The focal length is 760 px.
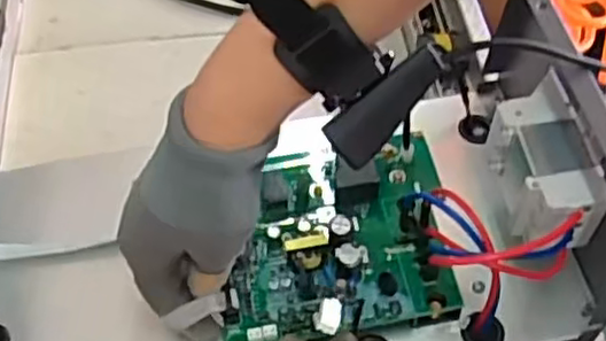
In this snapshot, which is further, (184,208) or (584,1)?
(584,1)

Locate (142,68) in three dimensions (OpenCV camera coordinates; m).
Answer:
(-0.205, -0.131, 0.978)

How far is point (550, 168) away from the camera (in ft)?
1.395

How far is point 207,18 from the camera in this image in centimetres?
102.3

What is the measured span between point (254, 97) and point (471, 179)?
10.30 inches

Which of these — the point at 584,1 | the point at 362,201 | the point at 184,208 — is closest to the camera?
the point at 184,208

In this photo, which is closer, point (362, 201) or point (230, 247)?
point (230, 247)

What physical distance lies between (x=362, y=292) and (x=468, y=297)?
7.4 centimetres

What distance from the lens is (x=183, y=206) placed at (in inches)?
14.80

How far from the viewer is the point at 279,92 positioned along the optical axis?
35.6cm

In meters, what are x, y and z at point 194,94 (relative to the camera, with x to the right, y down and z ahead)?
(-0.051, -0.036, 0.358)

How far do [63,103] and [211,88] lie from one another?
2.113 feet

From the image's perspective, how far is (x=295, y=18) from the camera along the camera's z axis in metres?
0.343

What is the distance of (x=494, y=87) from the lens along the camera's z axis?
568 mm

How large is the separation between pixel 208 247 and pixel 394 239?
0.432ft

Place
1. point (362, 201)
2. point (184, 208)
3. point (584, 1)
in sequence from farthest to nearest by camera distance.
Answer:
1. point (584, 1)
2. point (362, 201)
3. point (184, 208)

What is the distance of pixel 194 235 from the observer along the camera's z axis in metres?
0.391

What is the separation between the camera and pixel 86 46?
39.80 inches

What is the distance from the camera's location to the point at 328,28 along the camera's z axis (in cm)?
34.0

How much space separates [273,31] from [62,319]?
262 mm

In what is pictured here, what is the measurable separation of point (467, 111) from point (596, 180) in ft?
0.497

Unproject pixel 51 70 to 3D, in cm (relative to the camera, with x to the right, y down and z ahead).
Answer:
(-32.2, -12.8, 98.0)

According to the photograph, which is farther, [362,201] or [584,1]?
[584,1]
